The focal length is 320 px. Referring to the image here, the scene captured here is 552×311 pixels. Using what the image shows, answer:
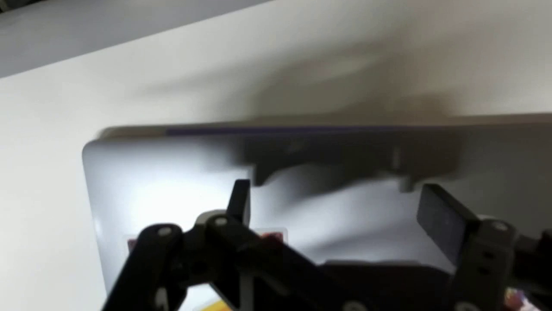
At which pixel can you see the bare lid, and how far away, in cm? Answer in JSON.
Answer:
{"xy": [185, 181], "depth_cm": 18.6}

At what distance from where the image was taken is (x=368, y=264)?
0.10 metres

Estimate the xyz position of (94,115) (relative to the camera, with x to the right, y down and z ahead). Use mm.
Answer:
(-106, -24, 182)

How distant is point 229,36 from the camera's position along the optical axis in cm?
17.4

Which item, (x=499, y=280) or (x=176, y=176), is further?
(x=176, y=176)

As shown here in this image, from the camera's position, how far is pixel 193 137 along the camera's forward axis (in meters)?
0.18

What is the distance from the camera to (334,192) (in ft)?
0.62

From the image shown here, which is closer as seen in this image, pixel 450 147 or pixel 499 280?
pixel 499 280

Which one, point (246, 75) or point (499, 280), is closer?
point (499, 280)

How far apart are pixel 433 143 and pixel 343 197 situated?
60 mm

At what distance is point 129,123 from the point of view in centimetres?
18.4

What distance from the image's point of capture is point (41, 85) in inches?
7.01

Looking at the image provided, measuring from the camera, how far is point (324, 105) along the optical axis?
18.4cm

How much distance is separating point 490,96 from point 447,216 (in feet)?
0.30

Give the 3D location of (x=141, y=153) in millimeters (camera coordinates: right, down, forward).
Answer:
(-78, -2, 182)

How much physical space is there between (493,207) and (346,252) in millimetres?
93

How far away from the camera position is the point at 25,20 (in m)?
0.17

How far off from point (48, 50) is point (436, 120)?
22.4cm
